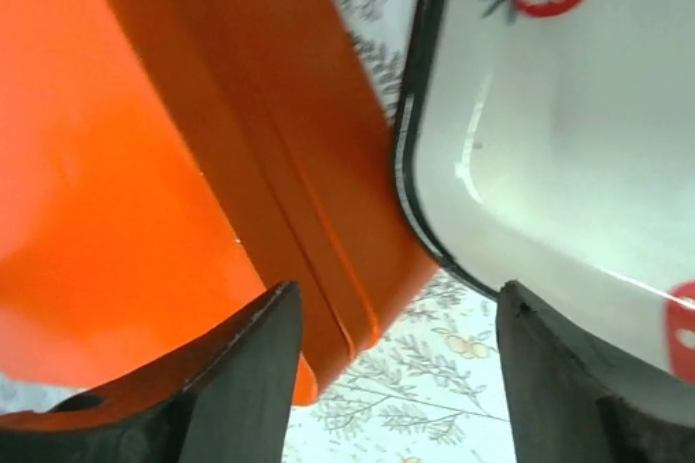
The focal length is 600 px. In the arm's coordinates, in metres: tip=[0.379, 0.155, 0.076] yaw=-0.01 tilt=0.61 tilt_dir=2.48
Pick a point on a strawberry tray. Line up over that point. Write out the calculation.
Strawberry tray: pixel (687, 148)
Spot straight below the gripper: (498, 185)
Error right in the image: about 0.054 m
Error up in the image: about 0.025 m
Image right, in the arm's axes = (cos(yaw), sin(yaw)) = (cos(-0.01), sin(-0.01)) = (1.000, -0.010)
Image up, in the arm's axes = (-sin(yaw), cos(yaw)) = (0.010, 1.000)
Move = error right * image right + error up * image up = 0.054 * (1.000, -0.010) + 0.025 * (0.010, 1.000) = (0.054, 0.024) m
Target = tip + move = (0.379, 0.155) + (0.054, 0.024) = (0.433, 0.179) m
Length of the move = sqrt(0.054^2 + 0.024^2) = 0.059 m
Lined up before the move (within 0.02 m)? 0.059 >= 0.02, so no
